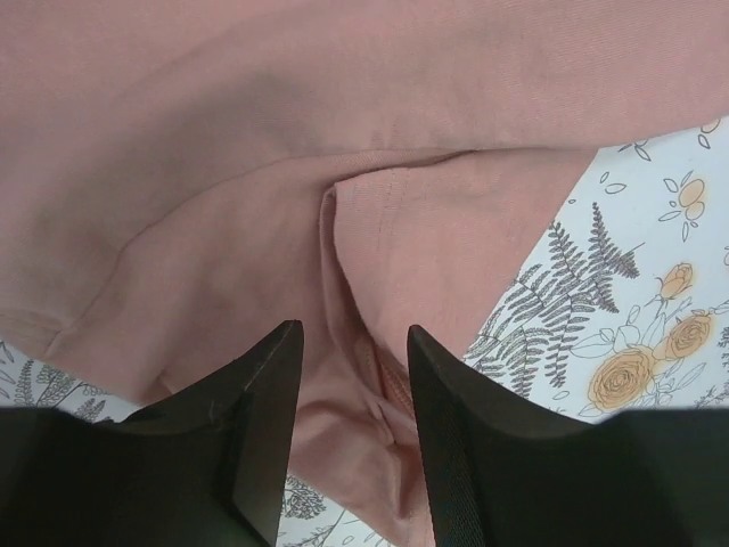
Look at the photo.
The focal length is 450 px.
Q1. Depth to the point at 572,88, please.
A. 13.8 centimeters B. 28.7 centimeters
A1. A

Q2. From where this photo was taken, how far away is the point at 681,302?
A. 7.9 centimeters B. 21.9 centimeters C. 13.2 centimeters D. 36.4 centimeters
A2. B

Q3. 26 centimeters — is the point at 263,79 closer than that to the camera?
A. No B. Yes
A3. B

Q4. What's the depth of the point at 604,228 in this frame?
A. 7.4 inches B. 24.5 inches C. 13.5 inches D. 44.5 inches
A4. A

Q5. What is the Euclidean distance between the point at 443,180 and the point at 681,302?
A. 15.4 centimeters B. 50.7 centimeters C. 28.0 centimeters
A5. A

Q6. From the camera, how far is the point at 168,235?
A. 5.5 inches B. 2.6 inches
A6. A

